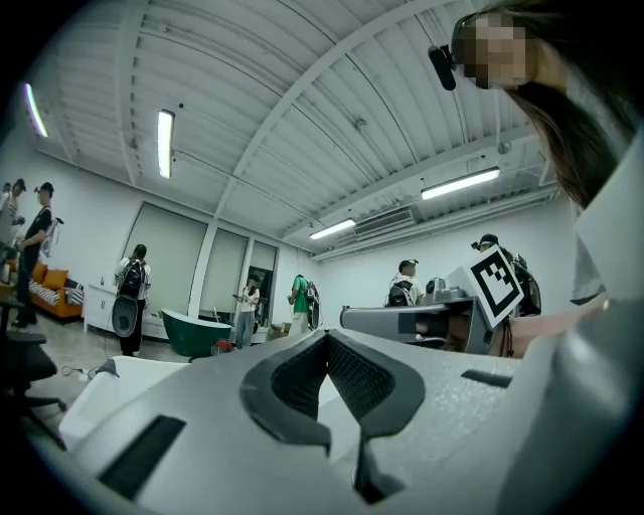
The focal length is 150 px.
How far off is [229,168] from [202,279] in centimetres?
229.5

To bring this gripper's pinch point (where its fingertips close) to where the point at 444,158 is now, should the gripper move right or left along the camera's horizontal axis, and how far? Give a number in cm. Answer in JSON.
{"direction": "right", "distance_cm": 163.3}

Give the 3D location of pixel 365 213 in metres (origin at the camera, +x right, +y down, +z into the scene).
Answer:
(0.900, -0.908, 3.131)

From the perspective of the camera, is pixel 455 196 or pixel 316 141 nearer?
pixel 316 141

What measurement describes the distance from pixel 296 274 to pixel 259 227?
169.3 centimetres

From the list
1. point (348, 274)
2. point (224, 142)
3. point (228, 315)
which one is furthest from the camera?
point (348, 274)

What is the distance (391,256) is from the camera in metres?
3.592

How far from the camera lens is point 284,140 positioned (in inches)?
65.05

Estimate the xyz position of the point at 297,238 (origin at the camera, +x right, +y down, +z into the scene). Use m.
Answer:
(-0.772, -0.500, 4.369)

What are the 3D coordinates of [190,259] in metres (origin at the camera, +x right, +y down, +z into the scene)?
(-2.903, 0.067, 2.693)

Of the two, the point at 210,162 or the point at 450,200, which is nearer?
the point at 210,162

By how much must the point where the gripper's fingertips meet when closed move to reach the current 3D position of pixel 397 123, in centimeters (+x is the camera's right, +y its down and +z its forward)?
(85.9, -161.0, 122.2)

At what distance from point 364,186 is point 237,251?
324.7cm

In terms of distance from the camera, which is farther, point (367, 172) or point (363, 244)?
point (363, 244)

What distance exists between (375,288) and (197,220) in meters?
4.580

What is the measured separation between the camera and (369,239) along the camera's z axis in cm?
353.5

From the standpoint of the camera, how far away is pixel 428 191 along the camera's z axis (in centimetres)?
187.2

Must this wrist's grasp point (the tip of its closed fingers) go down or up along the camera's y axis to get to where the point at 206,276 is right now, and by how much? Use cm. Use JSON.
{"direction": "down", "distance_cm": 39.9}

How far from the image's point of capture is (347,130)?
4.958 feet

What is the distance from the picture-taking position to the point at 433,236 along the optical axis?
301.1 centimetres

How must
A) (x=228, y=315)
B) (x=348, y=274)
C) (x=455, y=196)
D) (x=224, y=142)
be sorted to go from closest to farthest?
1. (x=224, y=142)
2. (x=455, y=196)
3. (x=228, y=315)
4. (x=348, y=274)

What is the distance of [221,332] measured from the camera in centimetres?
226.2

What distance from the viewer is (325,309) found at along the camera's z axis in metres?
4.547

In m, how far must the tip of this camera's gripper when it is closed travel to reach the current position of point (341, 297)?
4.349

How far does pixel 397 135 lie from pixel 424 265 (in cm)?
266.5

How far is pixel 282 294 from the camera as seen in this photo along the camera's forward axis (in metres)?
3.983

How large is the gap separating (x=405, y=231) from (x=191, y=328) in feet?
14.354
